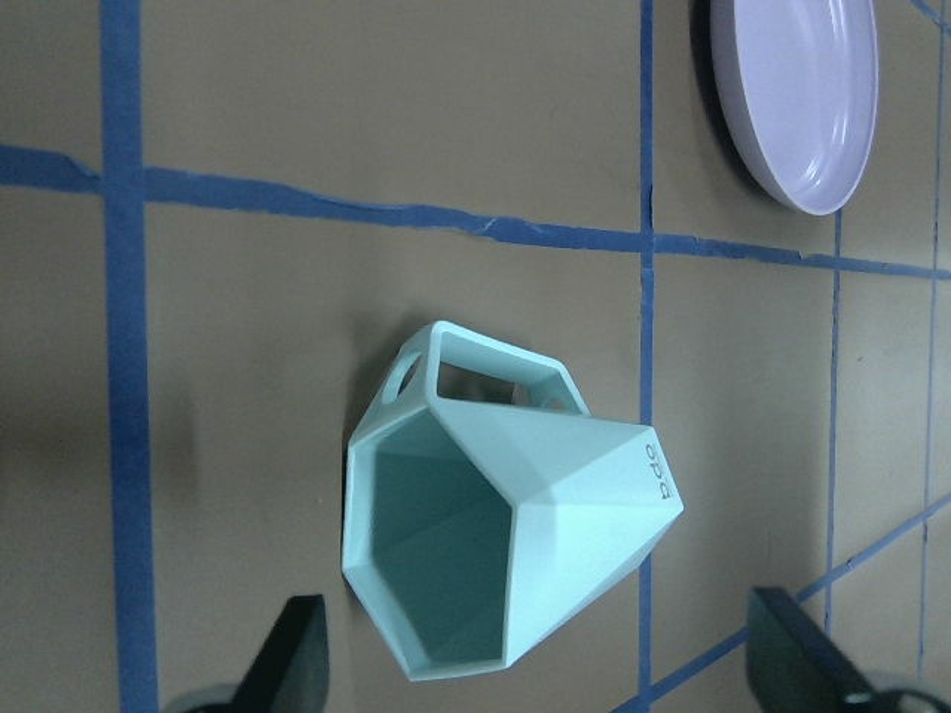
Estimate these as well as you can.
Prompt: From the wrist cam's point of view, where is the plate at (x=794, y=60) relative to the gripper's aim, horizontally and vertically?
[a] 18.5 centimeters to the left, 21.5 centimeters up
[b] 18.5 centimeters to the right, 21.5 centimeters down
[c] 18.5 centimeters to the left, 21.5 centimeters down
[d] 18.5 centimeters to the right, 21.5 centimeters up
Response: d

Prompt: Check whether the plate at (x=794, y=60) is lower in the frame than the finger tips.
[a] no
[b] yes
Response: a

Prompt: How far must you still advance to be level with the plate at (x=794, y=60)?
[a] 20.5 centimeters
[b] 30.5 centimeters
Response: b

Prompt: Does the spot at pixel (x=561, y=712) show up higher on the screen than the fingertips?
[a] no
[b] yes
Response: a

